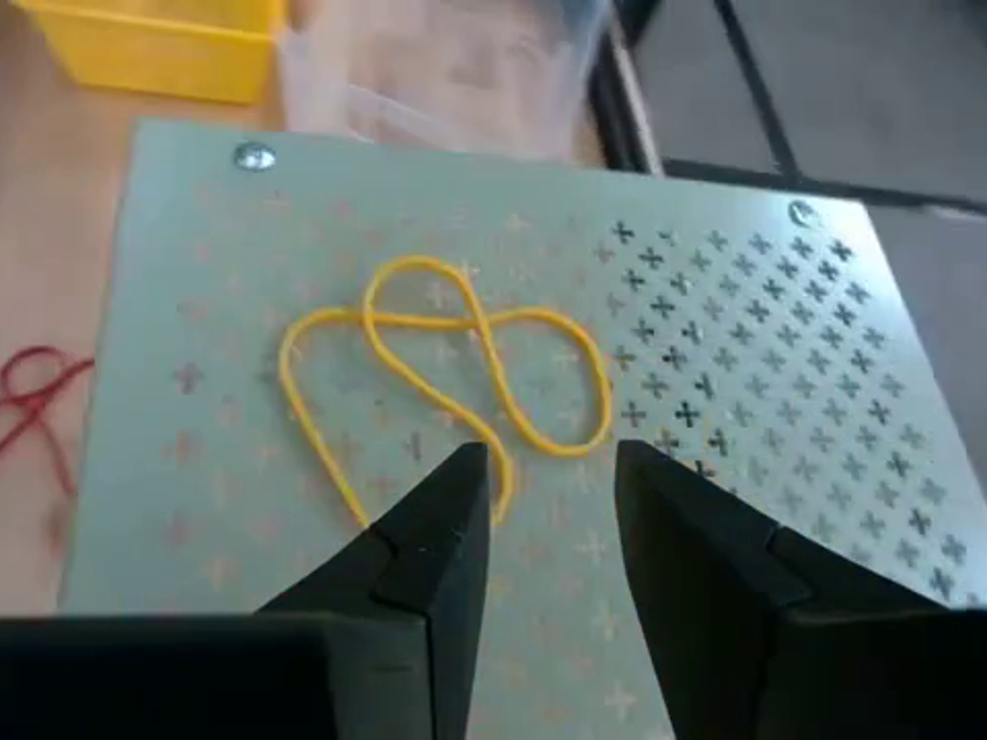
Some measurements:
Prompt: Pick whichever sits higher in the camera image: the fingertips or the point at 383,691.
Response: the fingertips

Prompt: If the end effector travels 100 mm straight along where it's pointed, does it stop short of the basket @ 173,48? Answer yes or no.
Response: yes

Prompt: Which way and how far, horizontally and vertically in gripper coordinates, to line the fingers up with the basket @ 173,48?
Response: 167 mm left, then 86 mm up

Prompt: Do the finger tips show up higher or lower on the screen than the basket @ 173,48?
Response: lower

